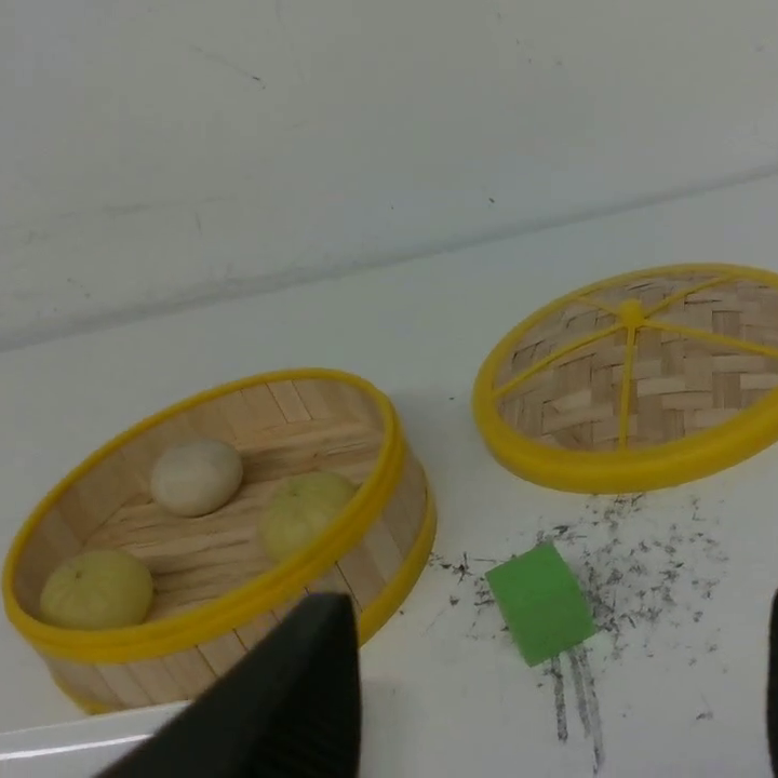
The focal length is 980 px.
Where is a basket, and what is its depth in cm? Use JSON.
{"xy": [305, 419], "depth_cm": 62.2}
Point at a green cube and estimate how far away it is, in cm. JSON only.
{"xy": [535, 587], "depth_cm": 43.7}
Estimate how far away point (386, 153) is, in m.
0.82
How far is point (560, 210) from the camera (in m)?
0.83
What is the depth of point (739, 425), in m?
0.51
